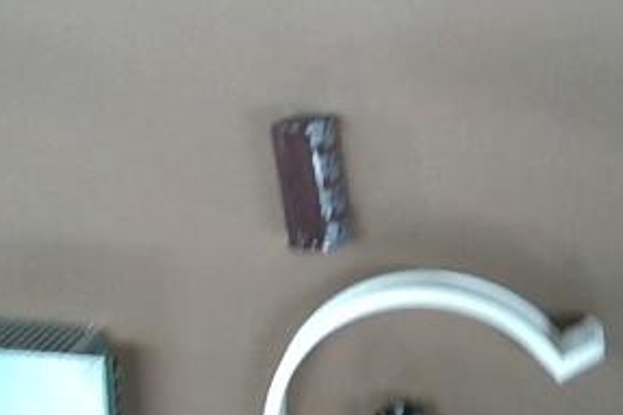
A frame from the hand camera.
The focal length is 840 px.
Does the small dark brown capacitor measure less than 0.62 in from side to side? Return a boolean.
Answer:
False
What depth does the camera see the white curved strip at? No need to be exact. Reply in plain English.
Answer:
16 in from the camera.
